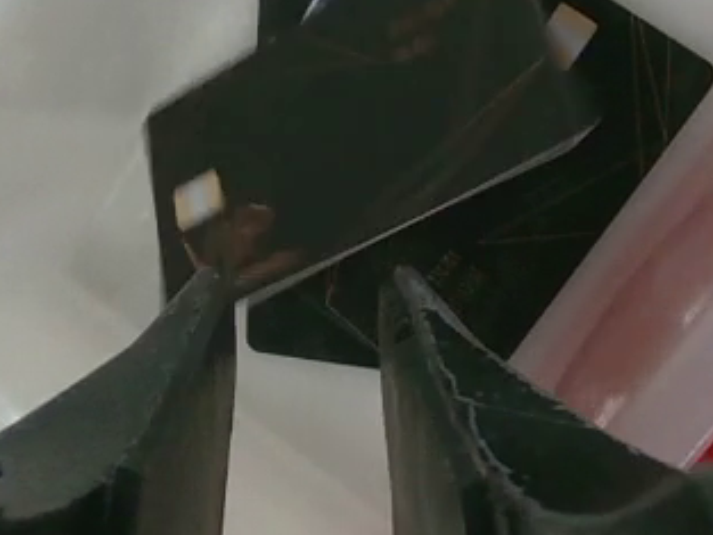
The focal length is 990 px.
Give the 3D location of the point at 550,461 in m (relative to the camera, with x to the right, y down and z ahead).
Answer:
(0.015, 0.015, 0.080)

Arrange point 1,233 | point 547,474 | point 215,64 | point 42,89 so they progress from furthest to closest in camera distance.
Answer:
point 215,64 > point 1,233 > point 42,89 > point 547,474

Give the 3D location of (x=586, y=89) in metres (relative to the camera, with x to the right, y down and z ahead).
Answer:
(0.044, -0.034, 0.188)

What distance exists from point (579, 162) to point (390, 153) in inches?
1.78

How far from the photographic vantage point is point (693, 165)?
185 millimetres

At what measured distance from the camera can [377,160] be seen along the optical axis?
16.7 centimetres

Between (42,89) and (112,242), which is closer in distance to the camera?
(42,89)

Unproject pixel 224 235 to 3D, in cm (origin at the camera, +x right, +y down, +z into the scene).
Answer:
(-2.4, -0.6, 17.4)

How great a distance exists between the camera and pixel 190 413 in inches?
3.72

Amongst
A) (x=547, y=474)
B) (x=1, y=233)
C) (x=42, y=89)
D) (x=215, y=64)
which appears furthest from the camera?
(x=215, y=64)

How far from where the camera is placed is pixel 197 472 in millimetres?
98

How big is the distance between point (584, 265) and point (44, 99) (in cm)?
10.6

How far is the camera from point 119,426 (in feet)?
0.286

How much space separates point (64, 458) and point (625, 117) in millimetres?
139

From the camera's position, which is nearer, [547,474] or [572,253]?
[547,474]

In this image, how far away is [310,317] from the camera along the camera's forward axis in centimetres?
21.3

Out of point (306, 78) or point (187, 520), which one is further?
point (306, 78)

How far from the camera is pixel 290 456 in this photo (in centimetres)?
22.1

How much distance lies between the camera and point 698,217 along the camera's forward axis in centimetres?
17.6

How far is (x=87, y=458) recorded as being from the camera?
7.9 centimetres

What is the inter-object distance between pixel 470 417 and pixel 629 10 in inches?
4.72

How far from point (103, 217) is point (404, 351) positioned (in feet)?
0.406

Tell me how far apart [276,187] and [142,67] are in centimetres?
5.0
